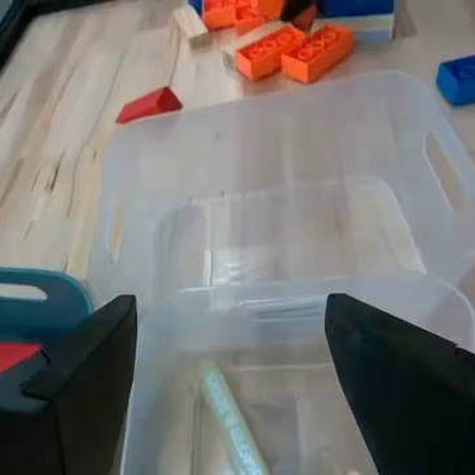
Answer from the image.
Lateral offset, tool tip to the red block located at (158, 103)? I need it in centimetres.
left: 4.2
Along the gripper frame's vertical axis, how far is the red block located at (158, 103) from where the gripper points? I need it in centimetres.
up: 4.1
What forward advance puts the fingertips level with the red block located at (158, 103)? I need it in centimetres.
32.2
